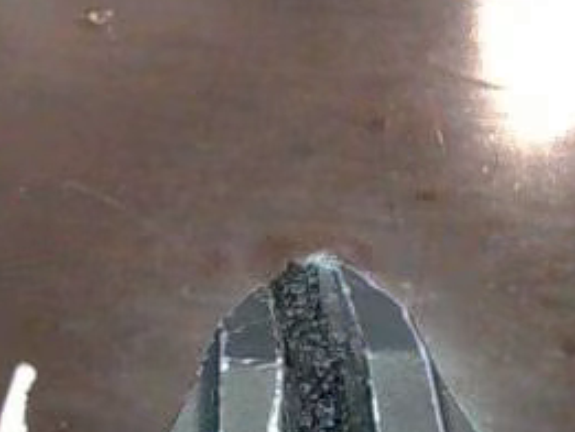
| the surface at x=106, y=419 z distance from camera (m) | 0.289 |
| range to the surface at x=139, y=327 (m) | 0.317 |
| the surface at x=124, y=236 or the surface at x=12, y=375 farther away | surface at x=124, y=236 |
| camera-to-surface at x=9, y=166 distance (m) | 0.397 |
| proximity winner the surface at x=89, y=173 vs the surface at x=254, y=305 | surface at x=254, y=305 |
